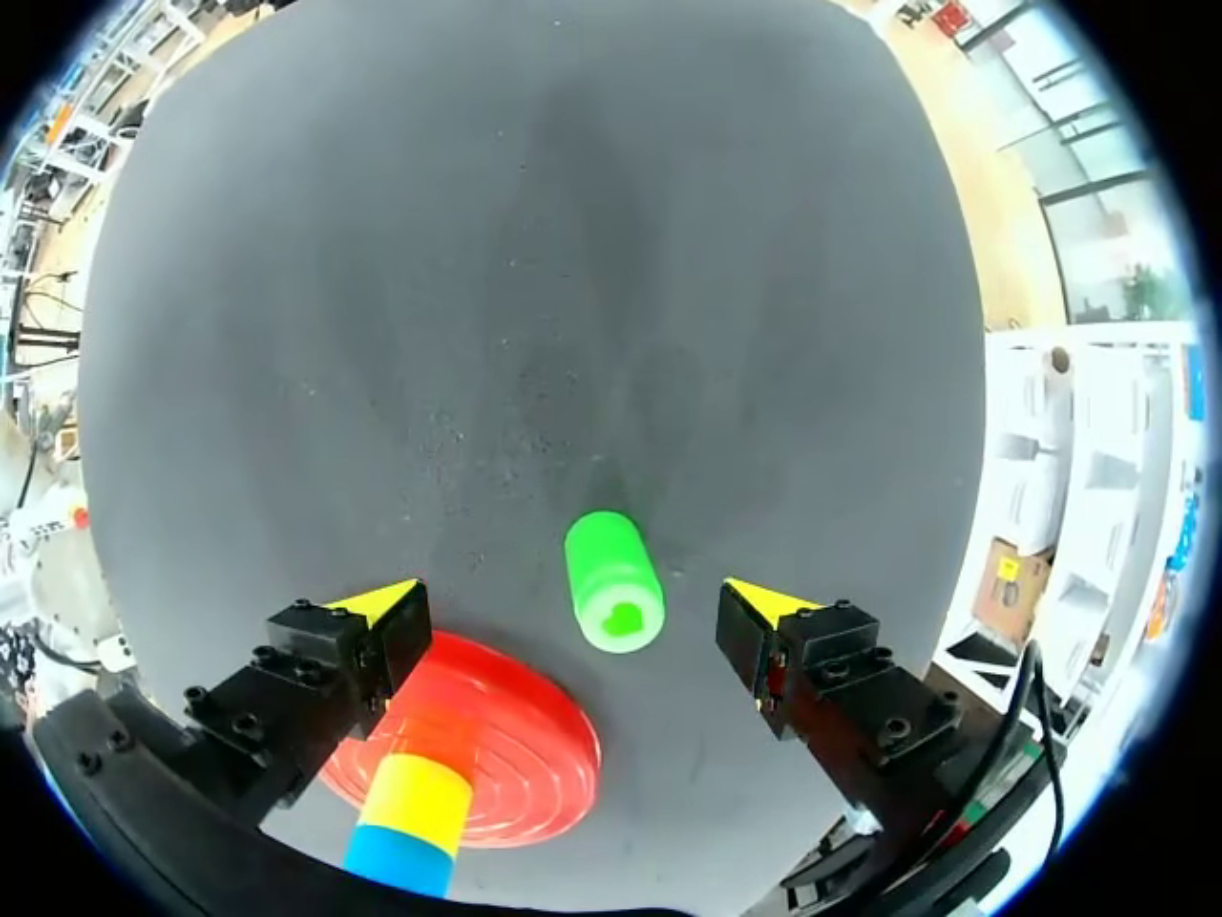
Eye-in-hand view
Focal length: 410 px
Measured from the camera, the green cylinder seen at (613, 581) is 0.10 metres away.
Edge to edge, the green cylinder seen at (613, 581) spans 0.02 metres.
